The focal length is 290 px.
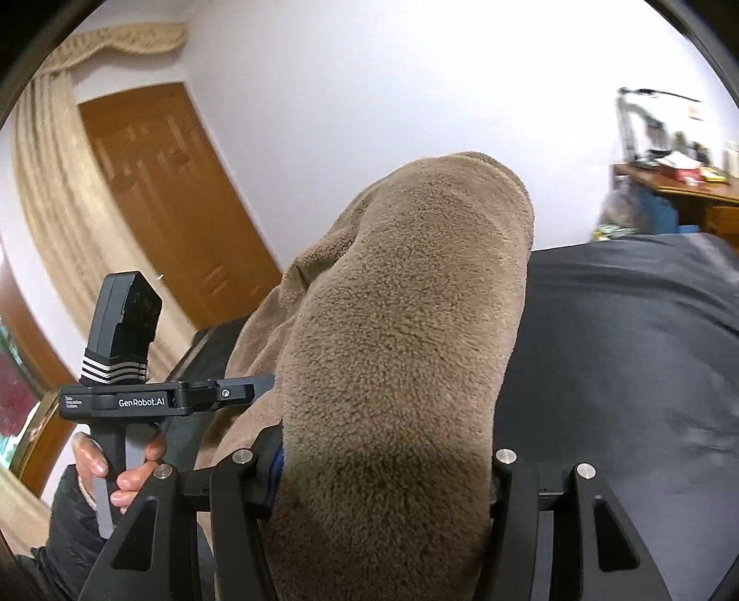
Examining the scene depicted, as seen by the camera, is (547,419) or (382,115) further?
(382,115)

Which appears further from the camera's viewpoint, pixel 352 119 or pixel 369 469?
pixel 352 119

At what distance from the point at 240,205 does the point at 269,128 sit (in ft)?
1.648

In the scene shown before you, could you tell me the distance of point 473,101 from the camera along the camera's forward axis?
3.401 ft

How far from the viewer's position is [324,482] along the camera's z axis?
2.56 inches

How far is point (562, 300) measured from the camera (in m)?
0.289

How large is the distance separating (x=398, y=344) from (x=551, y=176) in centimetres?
162.9

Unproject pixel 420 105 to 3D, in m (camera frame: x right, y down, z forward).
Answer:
(0.224, -1.070, 1.114)

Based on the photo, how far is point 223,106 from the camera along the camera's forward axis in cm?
122.4

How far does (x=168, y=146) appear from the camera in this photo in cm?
99.2

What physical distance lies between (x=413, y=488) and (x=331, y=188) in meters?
1.674

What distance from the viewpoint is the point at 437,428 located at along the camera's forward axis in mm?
71

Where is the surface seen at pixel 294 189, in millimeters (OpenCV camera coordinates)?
(-479, -790, 1546)

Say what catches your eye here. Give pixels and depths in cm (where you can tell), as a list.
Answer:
- wooden door (171, 208): 105.4 cm
- beige curtain (51, 194)
- cluttered desk (670, 185)

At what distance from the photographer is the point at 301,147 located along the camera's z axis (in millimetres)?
1374

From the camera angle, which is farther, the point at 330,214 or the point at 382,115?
the point at 330,214

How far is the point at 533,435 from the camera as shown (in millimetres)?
188

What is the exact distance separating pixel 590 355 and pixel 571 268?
0.532 ft
